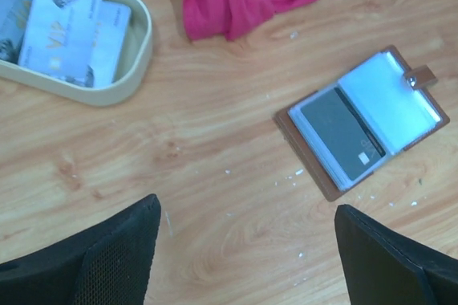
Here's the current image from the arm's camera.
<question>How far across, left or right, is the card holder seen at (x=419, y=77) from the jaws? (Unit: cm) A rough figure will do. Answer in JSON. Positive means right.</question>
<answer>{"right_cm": 17}</answer>
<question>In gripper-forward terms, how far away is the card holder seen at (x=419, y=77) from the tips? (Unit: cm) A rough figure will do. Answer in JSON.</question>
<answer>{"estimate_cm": 22}</answer>
